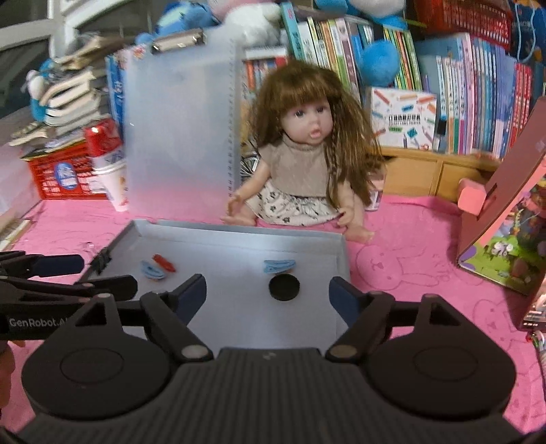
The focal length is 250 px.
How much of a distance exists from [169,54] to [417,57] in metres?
0.44

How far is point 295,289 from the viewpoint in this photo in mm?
262

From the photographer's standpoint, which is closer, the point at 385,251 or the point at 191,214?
the point at 385,251

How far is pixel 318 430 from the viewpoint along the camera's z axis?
3.3 cm

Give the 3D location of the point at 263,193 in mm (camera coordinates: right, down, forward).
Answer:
(-10, -38, 393)

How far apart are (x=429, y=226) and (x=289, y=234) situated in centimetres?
23.0

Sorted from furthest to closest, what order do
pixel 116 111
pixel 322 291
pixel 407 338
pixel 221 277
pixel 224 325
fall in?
pixel 116 111, pixel 221 277, pixel 322 291, pixel 224 325, pixel 407 338

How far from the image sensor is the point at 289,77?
0.911 ft

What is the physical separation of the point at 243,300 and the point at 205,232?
4.36 inches

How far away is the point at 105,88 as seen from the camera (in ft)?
1.24

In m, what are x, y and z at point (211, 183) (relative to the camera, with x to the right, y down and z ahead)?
(-0.093, -0.054, 0.389)

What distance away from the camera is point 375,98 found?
0.34 meters

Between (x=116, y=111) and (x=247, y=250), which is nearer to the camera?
(x=247, y=250)

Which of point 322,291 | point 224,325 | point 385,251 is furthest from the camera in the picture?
point 385,251

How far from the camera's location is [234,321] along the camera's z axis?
237mm

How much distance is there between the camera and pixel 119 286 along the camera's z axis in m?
0.16

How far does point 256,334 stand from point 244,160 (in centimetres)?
25.3

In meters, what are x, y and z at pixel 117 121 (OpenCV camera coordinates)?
(-0.283, -0.178, 0.385)

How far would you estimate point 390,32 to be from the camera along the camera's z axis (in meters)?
0.32

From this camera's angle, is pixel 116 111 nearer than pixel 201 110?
No

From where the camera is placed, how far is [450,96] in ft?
1.02

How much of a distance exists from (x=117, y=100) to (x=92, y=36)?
0.31 metres

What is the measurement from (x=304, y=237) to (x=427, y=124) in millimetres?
286
